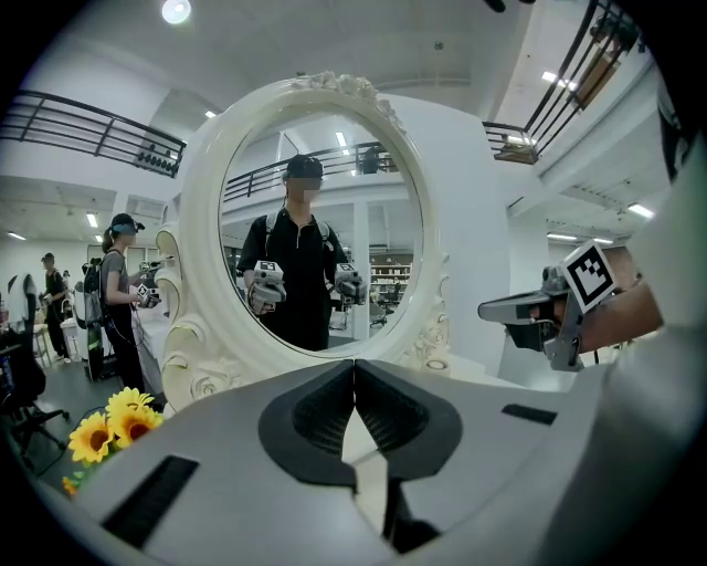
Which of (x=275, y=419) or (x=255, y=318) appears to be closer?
(x=275, y=419)

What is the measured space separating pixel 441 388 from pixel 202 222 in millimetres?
287

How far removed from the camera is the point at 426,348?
1.346 feet

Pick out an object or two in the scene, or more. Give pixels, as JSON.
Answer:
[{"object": "mirror", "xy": [320, 231]}]

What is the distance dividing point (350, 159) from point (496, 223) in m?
3.233

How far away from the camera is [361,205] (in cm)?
283.7

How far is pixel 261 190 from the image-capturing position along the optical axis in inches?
130.31

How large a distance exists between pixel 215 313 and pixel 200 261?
69 mm

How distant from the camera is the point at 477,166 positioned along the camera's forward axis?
24.18 inches

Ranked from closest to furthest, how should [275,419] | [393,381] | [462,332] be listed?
[275,419] < [393,381] < [462,332]

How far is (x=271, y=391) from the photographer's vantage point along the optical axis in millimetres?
65

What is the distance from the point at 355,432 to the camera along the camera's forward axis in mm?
222

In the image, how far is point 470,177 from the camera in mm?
626

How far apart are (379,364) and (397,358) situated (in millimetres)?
293

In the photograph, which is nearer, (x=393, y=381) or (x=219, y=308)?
(x=393, y=381)

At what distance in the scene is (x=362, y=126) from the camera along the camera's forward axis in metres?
0.350

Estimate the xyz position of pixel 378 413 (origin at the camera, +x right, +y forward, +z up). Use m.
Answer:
(0.015, 0.079, -0.076)

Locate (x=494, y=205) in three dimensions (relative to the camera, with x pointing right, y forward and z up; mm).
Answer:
(675, 612, 362)
